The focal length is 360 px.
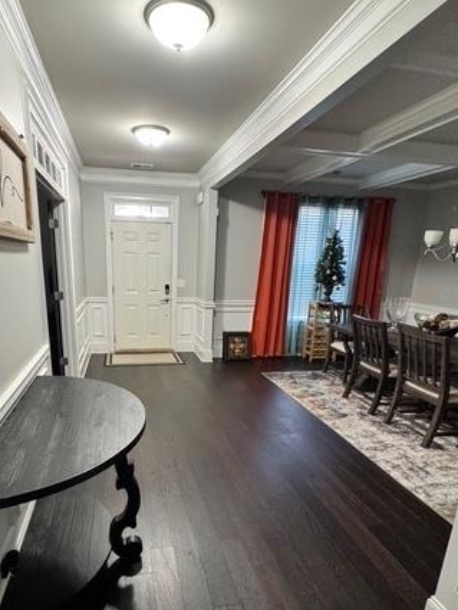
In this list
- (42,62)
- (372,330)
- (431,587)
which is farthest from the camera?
(372,330)

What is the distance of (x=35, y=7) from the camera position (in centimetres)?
191

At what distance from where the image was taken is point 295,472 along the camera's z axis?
7.91 feet

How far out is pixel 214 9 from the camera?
1986mm

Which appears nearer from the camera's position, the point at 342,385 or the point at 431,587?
the point at 431,587

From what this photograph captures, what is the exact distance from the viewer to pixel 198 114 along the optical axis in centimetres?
322

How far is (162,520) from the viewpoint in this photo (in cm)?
179

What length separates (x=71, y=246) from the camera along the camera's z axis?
11.9 ft

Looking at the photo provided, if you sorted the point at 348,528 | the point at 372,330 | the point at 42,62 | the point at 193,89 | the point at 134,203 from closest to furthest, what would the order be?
the point at 348,528, the point at 42,62, the point at 193,89, the point at 372,330, the point at 134,203

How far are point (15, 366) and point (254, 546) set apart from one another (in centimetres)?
147

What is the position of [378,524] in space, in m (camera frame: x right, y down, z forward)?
(0.82, 1.23, 1.95)

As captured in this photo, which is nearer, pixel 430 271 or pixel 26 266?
pixel 26 266

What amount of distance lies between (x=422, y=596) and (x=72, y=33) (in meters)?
3.26

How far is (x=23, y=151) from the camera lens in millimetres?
1798

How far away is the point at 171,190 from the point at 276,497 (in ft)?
14.0

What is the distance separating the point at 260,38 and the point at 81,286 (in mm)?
3193

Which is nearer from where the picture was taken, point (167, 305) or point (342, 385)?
point (342, 385)

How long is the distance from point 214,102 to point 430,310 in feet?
14.7

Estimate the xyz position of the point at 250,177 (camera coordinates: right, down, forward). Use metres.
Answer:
(0.24, -1.65, 5.32)

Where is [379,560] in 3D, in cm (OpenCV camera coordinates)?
(73, 125, 168)

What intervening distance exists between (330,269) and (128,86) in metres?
3.50

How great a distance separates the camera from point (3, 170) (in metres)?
1.50

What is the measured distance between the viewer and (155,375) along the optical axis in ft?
14.1
